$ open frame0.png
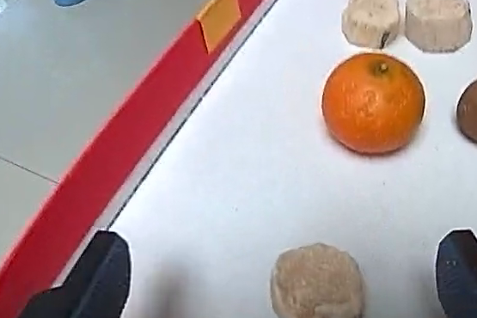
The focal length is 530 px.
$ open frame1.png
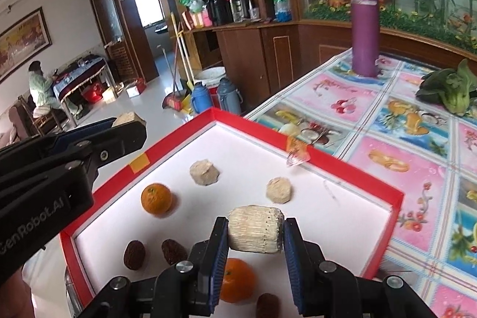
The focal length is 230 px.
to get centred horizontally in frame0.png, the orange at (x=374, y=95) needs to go left.
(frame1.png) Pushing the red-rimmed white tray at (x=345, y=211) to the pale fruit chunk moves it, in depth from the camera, closer
